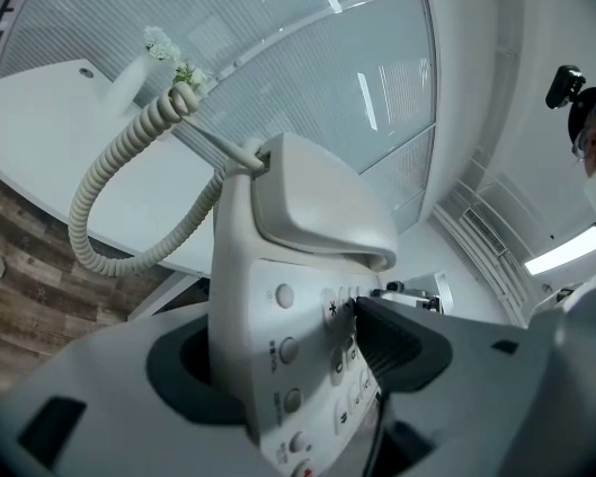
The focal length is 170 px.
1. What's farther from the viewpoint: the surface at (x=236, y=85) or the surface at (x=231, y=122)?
the surface at (x=231, y=122)
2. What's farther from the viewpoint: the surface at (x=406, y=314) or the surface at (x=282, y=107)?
the surface at (x=282, y=107)
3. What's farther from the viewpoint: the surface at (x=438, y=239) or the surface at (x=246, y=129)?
the surface at (x=438, y=239)
